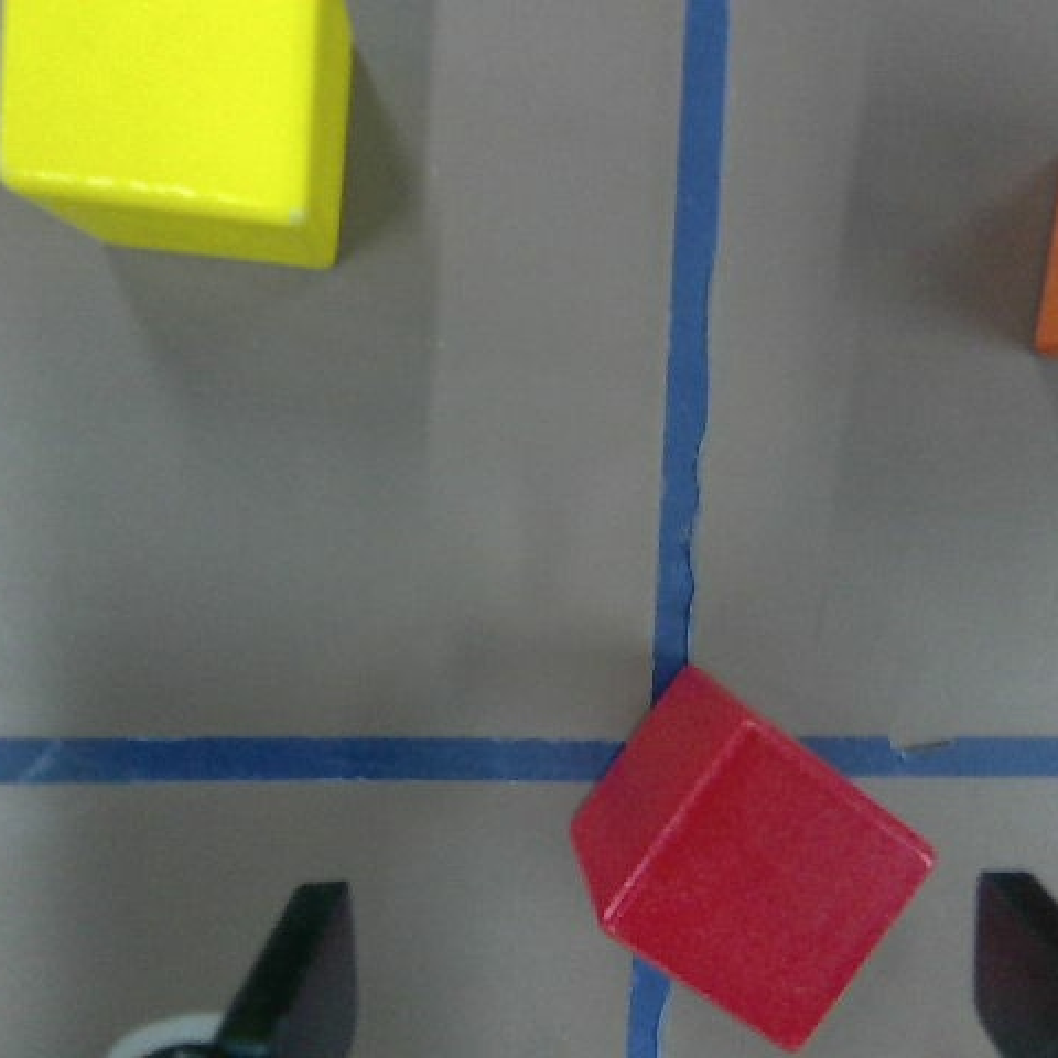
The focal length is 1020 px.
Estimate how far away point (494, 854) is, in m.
0.255
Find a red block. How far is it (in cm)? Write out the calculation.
Location: (739, 860)
Opposite edges: (611, 770), (866, 958)
Span in the image = √((866 − 611)² + (958 − 770)²) = 317 px
Physical span ≈ 7.1 cm
Distance from the camera = focal length × physical span / span in the image = 1020 × 7.1 / 317 = 22.8 cm
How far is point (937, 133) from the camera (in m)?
0.251
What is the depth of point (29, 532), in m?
0.233
